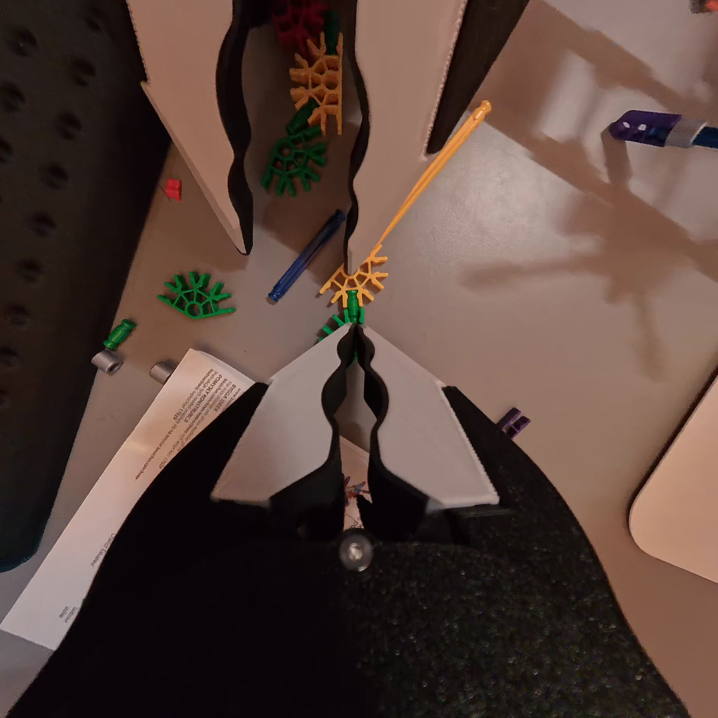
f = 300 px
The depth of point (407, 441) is 76 millimetres.
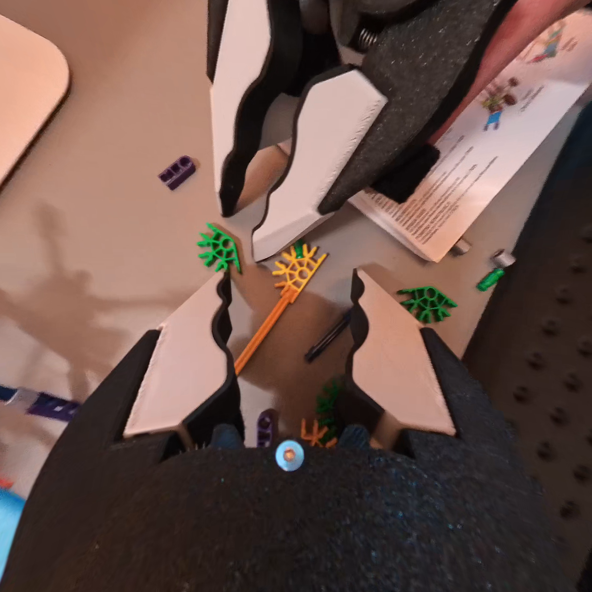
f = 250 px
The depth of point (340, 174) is 85 millimetres.
